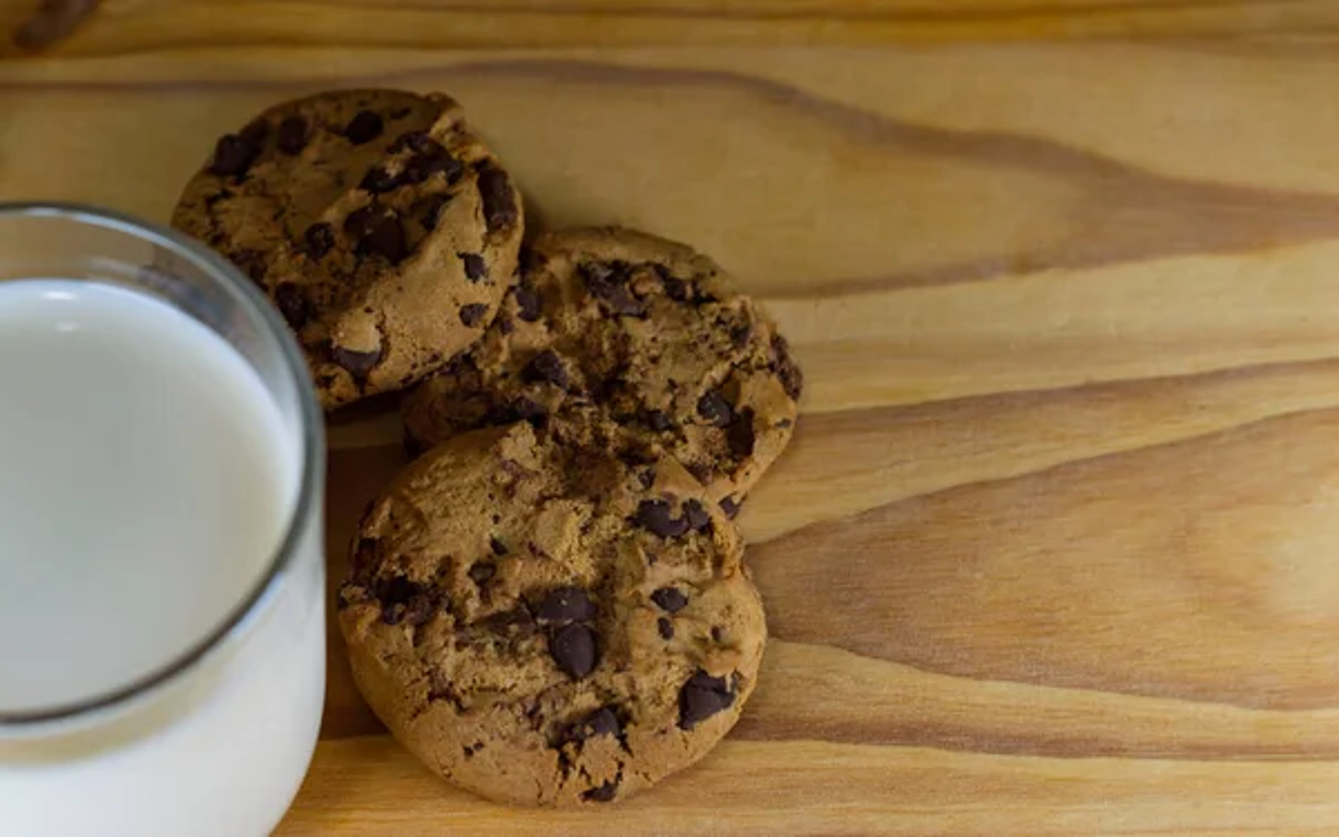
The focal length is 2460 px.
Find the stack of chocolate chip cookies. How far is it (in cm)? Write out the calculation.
Location: (516, 445)
Opposite edges: (349, 97), (670, 773)
Size in pixels = √((670 − 349)² + (773 − 97)²) = 748 px
True size ≈ 12.3 cm
Depth = focal length × true size ÷ size in pixels = 2460 × 12.3 ÷ 748 = 40.5 cm
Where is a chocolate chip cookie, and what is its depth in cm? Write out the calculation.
Location: (550, 619)
Opposite edges: (353, 565), (755, 672)
Size in pixels = √((755 − 353)² + (672 − 565)²) = 416 px
True size ≈ 6.6 cm
Depth = focal length × true size ÷ size in pixels = 2460 × 6.6 ÷ 416 = 39.0 cm
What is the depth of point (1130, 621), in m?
0.42
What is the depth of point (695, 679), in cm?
39.0
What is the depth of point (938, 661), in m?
0.41
